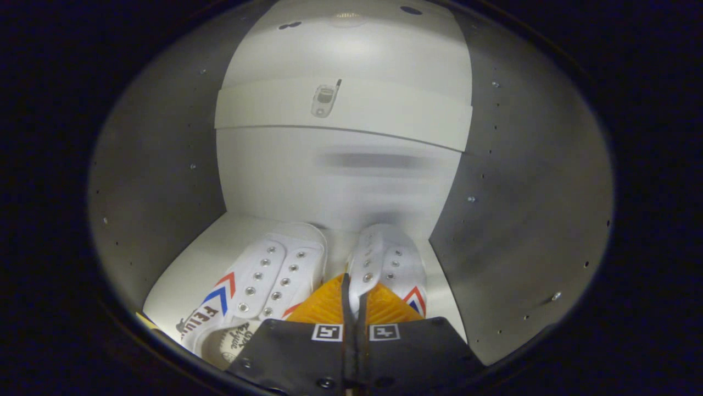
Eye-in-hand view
Please report the distance between the lens and the point at [243, 320]. -> 0.090 meters.
how far away is the point at [382, 98] from the camera in this shot -> 0.172 meters.
How far is the point at [446, 140] to the point at [382, 98]? -> 0.098 meters.
Depth of the point at [445, 88] from the viewer? -> 0.156 meters.
I'm wondering how far the point at [445, 88] is from the point at [425, 235]. -> 0.246 meters.
Estimate the real-world distance between the point at [326, 329] and the point at [434, 99]. -> 0.260 meters.
